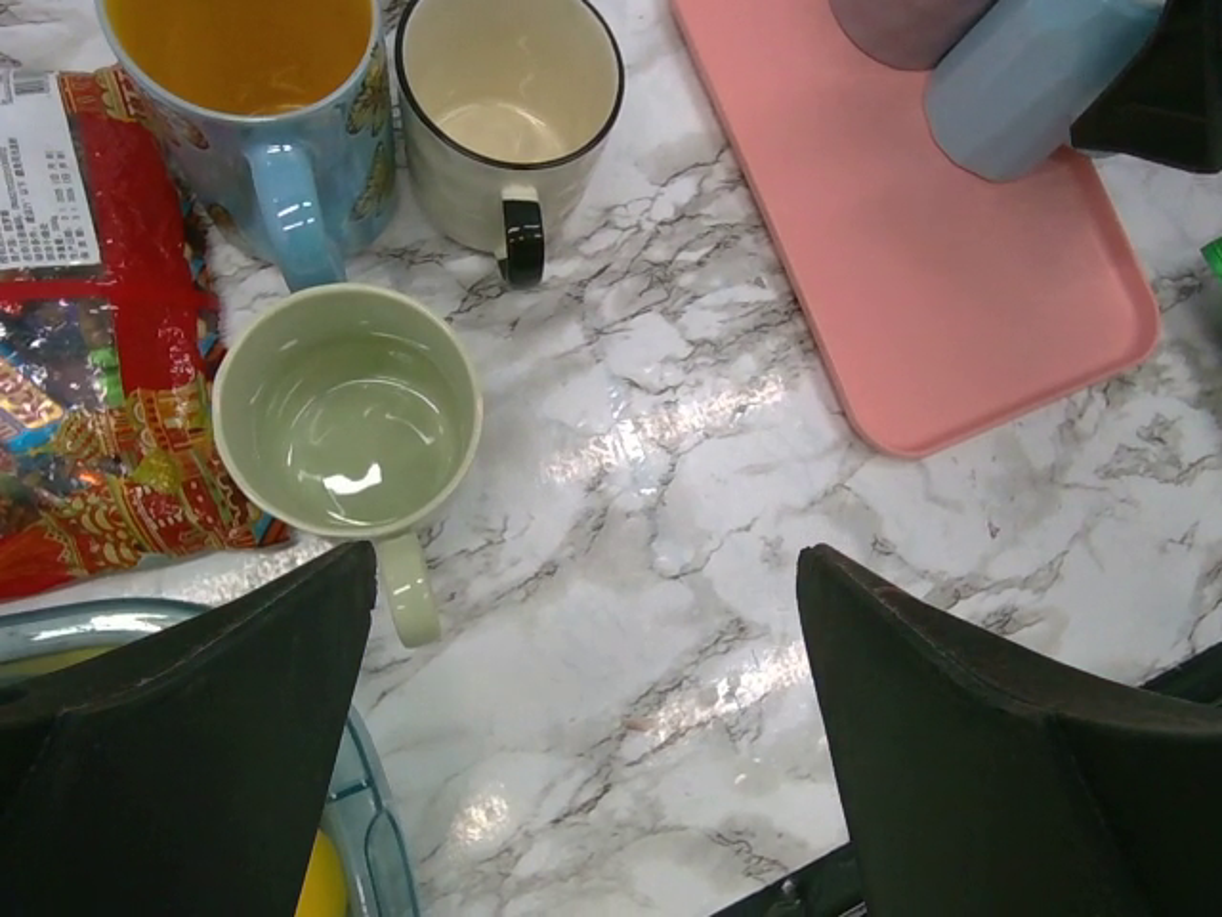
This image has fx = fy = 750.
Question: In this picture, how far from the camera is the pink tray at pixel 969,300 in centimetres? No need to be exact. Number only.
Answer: 42

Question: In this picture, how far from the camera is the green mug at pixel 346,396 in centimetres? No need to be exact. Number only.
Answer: 33

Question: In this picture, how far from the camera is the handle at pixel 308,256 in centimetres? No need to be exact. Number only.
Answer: 25

